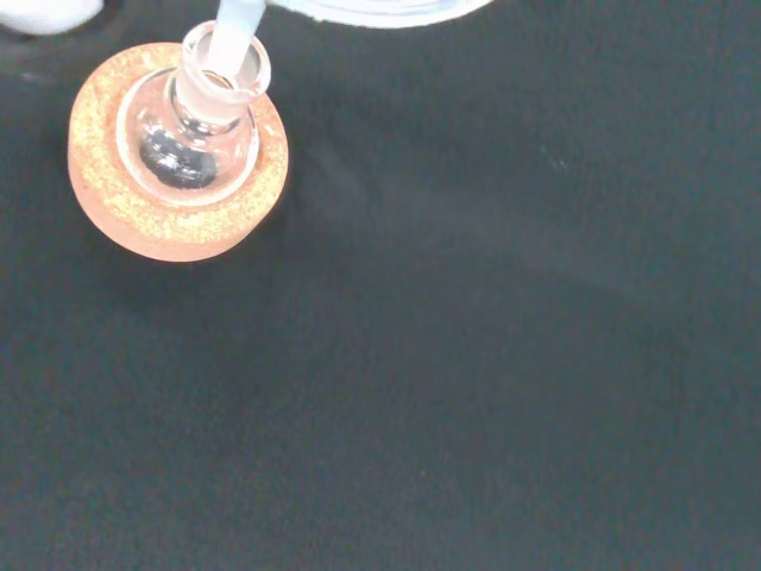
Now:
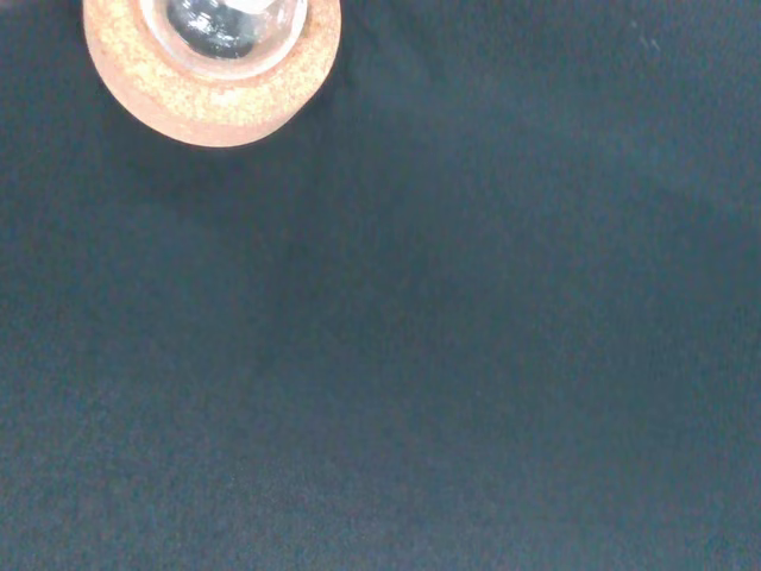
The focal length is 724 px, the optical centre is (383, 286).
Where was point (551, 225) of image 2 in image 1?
[481, 318]
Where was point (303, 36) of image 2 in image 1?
[256, 168]
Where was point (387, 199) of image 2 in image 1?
[333, 300]
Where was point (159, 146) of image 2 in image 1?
[132, 262]
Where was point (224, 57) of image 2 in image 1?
[188, 188]
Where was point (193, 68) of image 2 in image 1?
[162, 197]
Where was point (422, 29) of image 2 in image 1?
[360, 157]
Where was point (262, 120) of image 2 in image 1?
[221, 238]
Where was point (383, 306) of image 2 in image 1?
[332, 395]
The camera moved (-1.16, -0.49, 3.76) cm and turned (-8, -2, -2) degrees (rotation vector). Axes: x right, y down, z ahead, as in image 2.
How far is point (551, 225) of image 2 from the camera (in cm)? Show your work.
In image 1: (481, 318)
Lens distortion: small
Corrected for the turn = (481, 318) rotated by (8, 2, 2) degrees = (508, 220)
Disparity in x = 508 - 551 = -43 px
Pixels from centre = 508 - 383 = 125 px
Depth = (focal length × move right - pixels from centre × move ahead) / disparity = (724 × (-1.16) - 125 × 3.76) / (-43) = (-839.84 - 470) / (-43) = -1309.84 / (-43) = 30.5 cm
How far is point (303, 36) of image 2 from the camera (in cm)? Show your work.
In image 1: (256, 168)
Lens distortion: small
Corrected for the turn = (256, 168) rotated by (8, 2, 2) degrees = (284, 58)
Disparity in y = 58 - 36 = 22 px
Pixels from centre = 58 - 286 = -228 px
Depth = (focal length × move down - pixels from centre × move ahead) / disparity = (724 × (-0.49) - (-228) × 3.76) / 22 = (-354.76 - (-857.28)) / 22 = 502.52 / 22 = 22.8 cm
